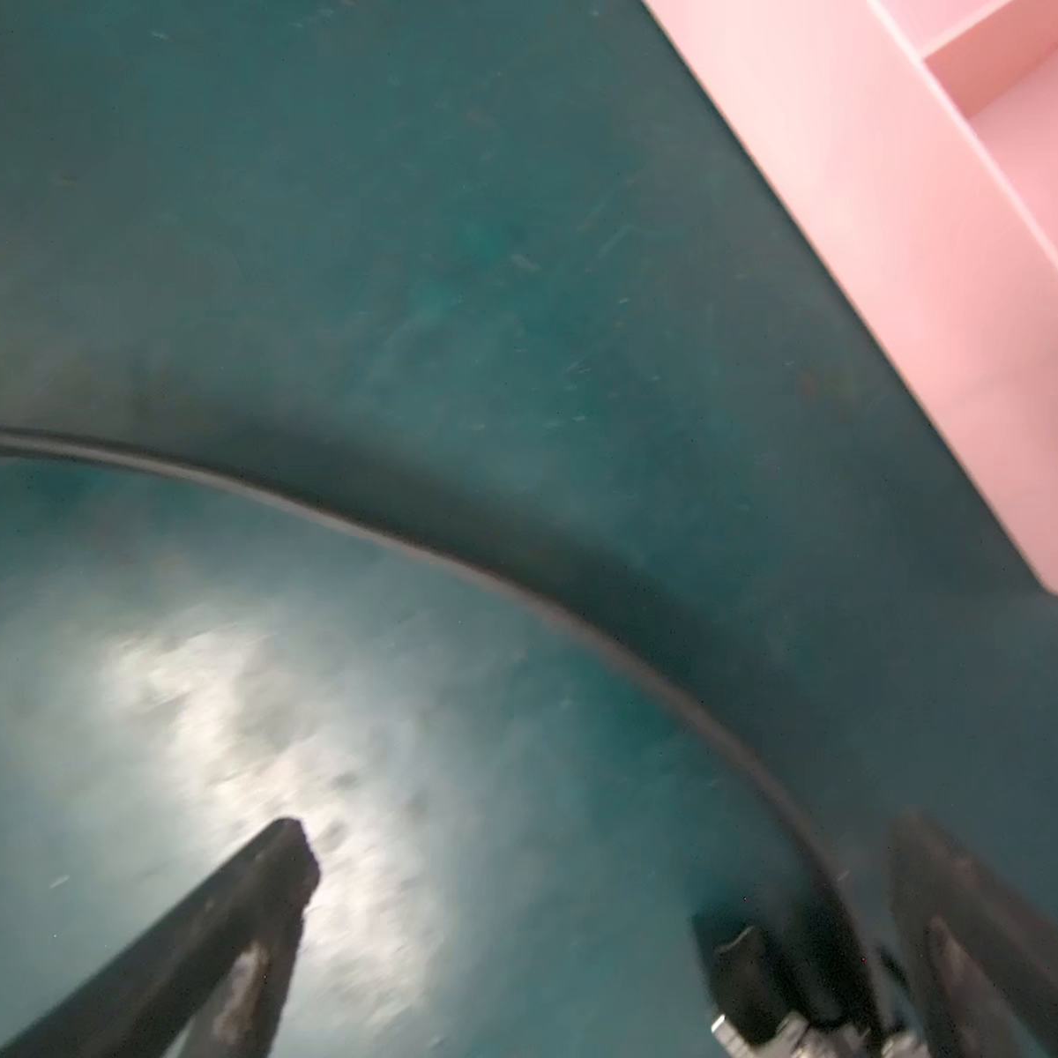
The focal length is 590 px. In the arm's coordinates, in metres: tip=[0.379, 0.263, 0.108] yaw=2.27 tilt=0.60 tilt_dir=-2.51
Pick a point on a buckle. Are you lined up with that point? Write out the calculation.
Buckle: pixel (759, 997)
Spot straight below the gripper: (569, 731)
Error right in the picture ≈ 0.058 m
Error up in the picture ≈ -0.071 m
Picture right, in the arm's axes = (cos(yaw), sin(yaw)) = (cos(2.27), sin(2.27)) = (-0.644, 0.765)
Picture up, in the arm's axes = (-sin(yaw), cos(yaw)) = (-0.765, -0.644)
Move = error right × picture right + error up × picture up = 0.058 × (-0.644, 0.765) + (-0.071) × (-0.765, -0.644) = (0.017, 0.090) m
New position = tip + move = (0.379, 0.263) + (0.017, 0.090) = (0.396, 0.353) m
Distance to move = √(0.017² + 0.090²) = 0.092 m
Lined up (within 0.02 m)? 0.092 ≥ 0.02, so no
